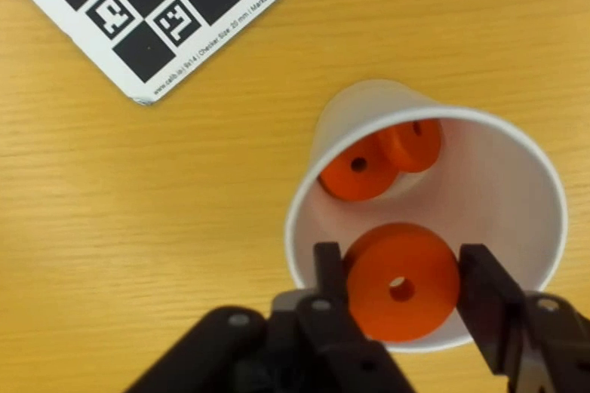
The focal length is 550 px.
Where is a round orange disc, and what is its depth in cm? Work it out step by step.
Position in the image: (357, 175)
Edge pixels: (330, 193), (385, 157)
Span in pixels = √((385 - 330)² + (193 - 157)²) = 66 px
Real span ≈ 3.0 cm
Distance from the camera = focal length · real span / span in pixels = 550 · 3.0 / 66 = 25.0 cm
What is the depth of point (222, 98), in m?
0.263
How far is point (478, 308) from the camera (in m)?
0.150
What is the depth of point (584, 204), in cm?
29.4
